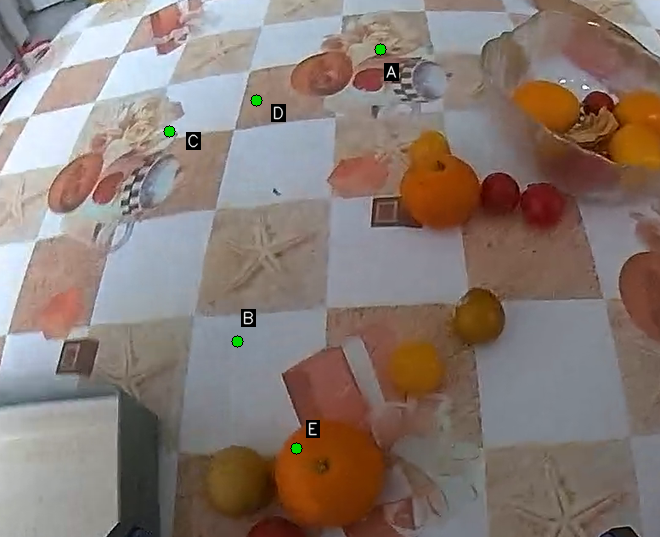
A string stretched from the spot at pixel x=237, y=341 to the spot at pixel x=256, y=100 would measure 17.5 cm.
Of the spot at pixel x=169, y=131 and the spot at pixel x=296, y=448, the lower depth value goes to the spot at pixel x=296, y=448.
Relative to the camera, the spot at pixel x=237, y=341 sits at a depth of 23.3 cm.
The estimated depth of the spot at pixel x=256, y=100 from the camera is 33.2 cm.
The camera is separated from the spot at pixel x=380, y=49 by 34.7 cm.
